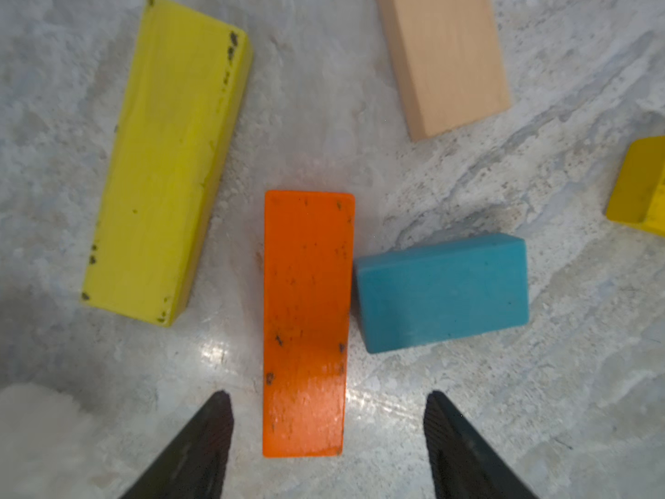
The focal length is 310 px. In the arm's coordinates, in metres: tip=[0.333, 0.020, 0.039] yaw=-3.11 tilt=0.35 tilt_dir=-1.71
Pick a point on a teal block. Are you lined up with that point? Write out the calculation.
Teal block: at (442, 293)
Where the gripper would land: (329, 379)
Gap right in the image ~ 0.039 m
Gap up in the image ~ 0.028 m
Image right, in the arm's axes = (cos(yaw), sin(yaw)) = (cos(-3.11), sin(-3.11)) = (-1.000, -0.032)
Image up, in the arm's axes = (-sin(yaw), cos(yaw)) = (0.032, -1.000)
Move = gap right * image right + gap up * image up = 0.039 * (-1.000, -0.032) + 0.028 * (0.032, -1.000) = (-0.038, -0.029) m
Target = tip + move = (0.333, 0.020) + (-0.038, -0.029) = (0.295, -0.009) m
Distance to move = sqrt((-0.038)**2 + (-0.029)**2) = 0.048 m
Lined up (within 0.02 m)? 0.048 >= 0.02, so no
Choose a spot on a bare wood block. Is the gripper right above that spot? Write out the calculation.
Bare wood block: at (440, 37)
Where the gripper would land: (329, 379)
Gap right in the image ~ 0.034 m
Gap up in the image ~ 0.102 m
Image right, in the arm's axes = (cos(yaw), sin(yaw)) = (cos(-3.11), sin(-3.11)) = (-1.000, -0.032)
Image up, in the arm's axes = (-sin(yaw), cos(yaw)) = (0.032, -1.000)
Move = gap right * image right + gap up * image up = 0.034 * (-1.000, -0.032) + 0.102 * (0.032, -1.000) = (-0.031, -0.103) m
Target = tip + move = (0.333, 0.020) + (-0.031, -0.103) = (0.302, -0.083) m
Distance to move = sqrt((-0.031)**2 + (-0.103)**2) = 0.108 m
Lined up (within 0.02 m)? 0.108 >= 0.02, so no
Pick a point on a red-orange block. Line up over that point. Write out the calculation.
Red-orange block: at (306, 319)
Where the gripper would land: (329, 379)
Gap right in the image ~ -0.007 m
Gap up in the image ~ 0.020 m
Image right, in the arm's axes = (cos(yaw), sin(yaw)) = (cos(-3.11), sin(-3.11)) = (-1.000, -0.032)
Image up, in the arm's axes = (-sin(yaw), cos(yaw)) = (0.032, -1.000)
Move = gap right * image right + gap up * image up = -0.007 * (-1.000, -0.032) + 0.020 * (0.032, -1.000) = (0.008, -0.020) m
Target = tip + move = (0.333, 0.020) + (0.008, -0.020) = (0.341, 0.000) m
Distance to move = sqrt(0.008**2 + (-0.020)**2) = 0.022 m
Lined up to begin with (within 0.02 m)? 0.022 >= 0.02, so no
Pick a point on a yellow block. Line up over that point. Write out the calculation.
Yellow block: at (167, 162)
Where the gripper would land: (329, 379)
Gap right in the image ~ -0.048 m
Gap up in the image ~ 0.069 m
Image right, in the arm's axes = (cos(yaw), sin(yaw)) = (cos(-3.11), sin(-3.11)) = (-1.000, -0.032)
Image up, in the arm's axes = (-sin(yaw), cos(yaw)) = (0.032, -1.000)
Move = gap right * image right + gap up * image up = -0.048 * (-1.000, -0.032) + 0.069 * (0.032, -1.000) = (0.050, -0.067) m
Target = tip + move = (0.333, 0.020) + (0.050, -0.067) = (0.383, -0.047) m
Distance to move = sqrt(0.050**2 + (-0.067)**2) = 0.084 m
Lined up to begin with (within 0.02 m)? 0.084 >= 0.02, so no
